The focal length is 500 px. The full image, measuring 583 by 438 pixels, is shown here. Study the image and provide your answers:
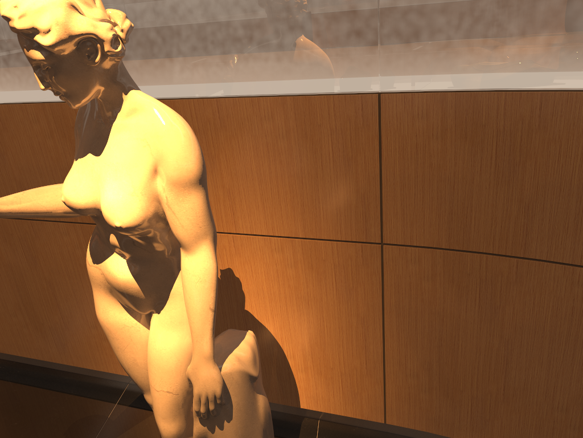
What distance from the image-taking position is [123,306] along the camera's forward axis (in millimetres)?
1443

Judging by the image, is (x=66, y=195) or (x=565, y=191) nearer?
(x=66, y=195)

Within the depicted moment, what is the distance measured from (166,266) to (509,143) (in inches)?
40.3

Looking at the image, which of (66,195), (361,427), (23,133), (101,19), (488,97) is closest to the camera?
(101,19)

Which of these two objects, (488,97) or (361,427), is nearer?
(488,97)

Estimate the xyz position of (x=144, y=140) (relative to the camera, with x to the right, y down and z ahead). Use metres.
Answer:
(-0.32, -0.17, 1.11)

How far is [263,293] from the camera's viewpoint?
6.57 ft

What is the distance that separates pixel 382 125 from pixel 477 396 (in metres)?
1.06

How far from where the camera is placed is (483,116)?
146cm

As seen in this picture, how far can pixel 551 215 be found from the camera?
1.48 metres

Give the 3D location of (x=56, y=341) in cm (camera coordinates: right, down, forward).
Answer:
(-120, 62, 256)

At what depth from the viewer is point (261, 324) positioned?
2.07 metres

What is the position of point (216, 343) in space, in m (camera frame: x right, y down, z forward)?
(-0.21, 0.34, 1.39)

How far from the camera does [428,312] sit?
179 centimetres

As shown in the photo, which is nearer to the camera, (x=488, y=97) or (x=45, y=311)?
(x=488, y=97)

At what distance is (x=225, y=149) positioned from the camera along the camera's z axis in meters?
1.79

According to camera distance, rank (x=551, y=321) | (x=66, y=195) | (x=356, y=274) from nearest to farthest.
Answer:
(x=66, y=195)
(x=551, y=321)
(x=356, y=274)

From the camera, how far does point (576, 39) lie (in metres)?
1.29

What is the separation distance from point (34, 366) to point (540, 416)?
2.51 m

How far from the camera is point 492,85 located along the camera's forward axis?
55.8 inches

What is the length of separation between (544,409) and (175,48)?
1769mm

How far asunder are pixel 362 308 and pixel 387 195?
47 centimetres

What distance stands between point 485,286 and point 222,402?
940 millimetres
